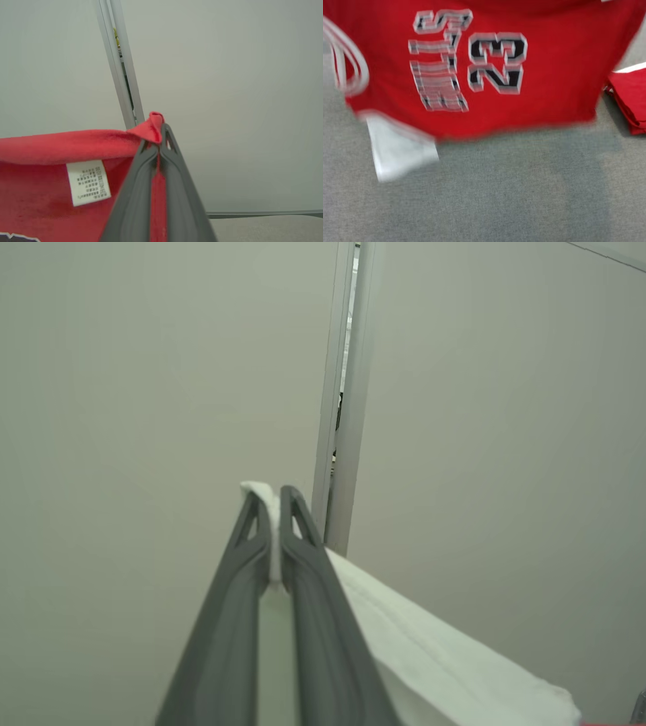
depth reading for the point at x=521, y=517 ... 71.2 cm
depth reading for the narrow upright post located at x=353, y=413 ... 55.9 cm
depth reading for the point at x=243, y=264 ... 45.1 cm
depth reading for the point at x=85, y=554 ... 45.4 cm
depth reading for the point at x=481, y=552 ... 69.9 cm
depth reading for the point at x=199, y=518 ... 50.1 cm
